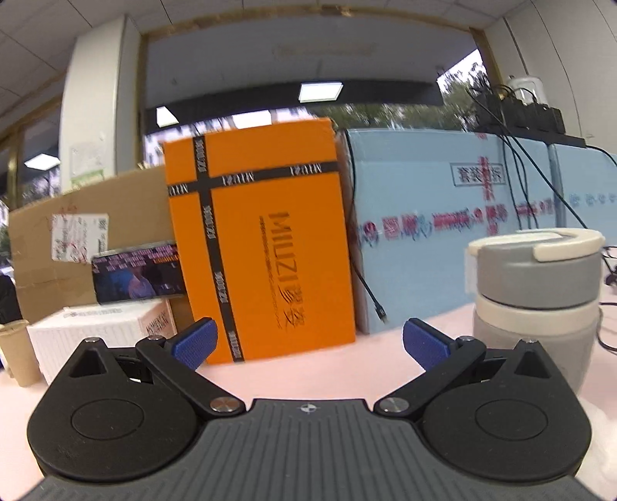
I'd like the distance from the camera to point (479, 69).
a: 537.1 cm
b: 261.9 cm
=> b
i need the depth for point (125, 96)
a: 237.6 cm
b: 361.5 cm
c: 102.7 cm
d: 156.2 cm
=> d
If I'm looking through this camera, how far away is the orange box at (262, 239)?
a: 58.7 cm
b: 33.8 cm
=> b
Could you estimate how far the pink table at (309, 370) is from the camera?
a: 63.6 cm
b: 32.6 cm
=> b
